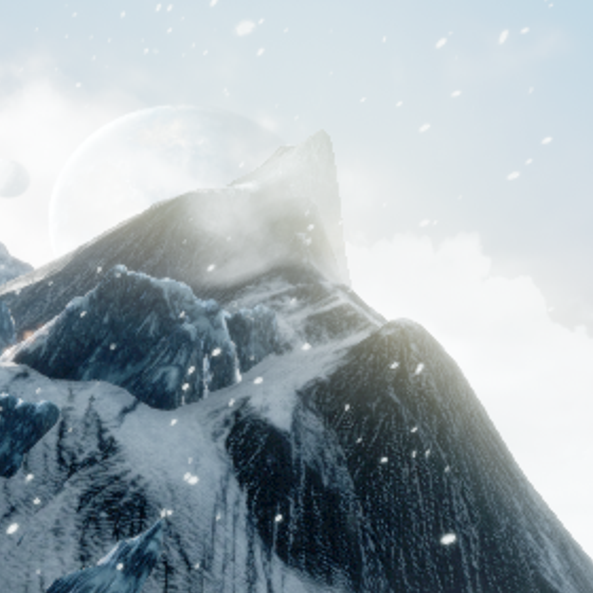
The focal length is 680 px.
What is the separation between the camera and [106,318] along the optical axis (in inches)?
903

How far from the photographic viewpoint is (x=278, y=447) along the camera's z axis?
19.0 m

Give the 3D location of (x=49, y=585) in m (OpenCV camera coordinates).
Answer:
(-4.24, 5.24, 13.95)

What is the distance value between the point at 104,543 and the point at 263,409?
640cm

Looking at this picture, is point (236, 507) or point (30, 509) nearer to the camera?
point (30, 509)

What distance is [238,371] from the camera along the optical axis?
23738mm

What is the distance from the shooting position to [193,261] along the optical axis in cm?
4166

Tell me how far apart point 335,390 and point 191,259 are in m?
21.6

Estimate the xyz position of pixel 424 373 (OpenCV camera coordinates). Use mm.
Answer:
(4461, 2669, 22708)

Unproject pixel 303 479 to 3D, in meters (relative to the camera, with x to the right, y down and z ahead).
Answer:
(0.38, 4.78, 18.31)

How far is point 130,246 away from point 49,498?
27.0 metres

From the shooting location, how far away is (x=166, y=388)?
21171mm

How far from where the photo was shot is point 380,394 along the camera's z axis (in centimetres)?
2157

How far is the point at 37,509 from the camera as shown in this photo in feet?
52.0

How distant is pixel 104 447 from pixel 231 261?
24.3 m

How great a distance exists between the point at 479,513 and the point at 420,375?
5151mm

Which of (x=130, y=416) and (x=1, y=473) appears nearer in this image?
(x=1, y=473)

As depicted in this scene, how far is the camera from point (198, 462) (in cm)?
1808

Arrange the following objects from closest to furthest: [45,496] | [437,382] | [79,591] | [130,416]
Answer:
[79,591], [45,496], [130,416], [437,382]

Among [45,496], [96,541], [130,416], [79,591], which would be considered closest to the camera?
[79,591]

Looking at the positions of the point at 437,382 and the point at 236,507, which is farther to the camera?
the point at 437,382

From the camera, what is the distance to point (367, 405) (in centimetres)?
2114

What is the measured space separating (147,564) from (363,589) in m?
4.87
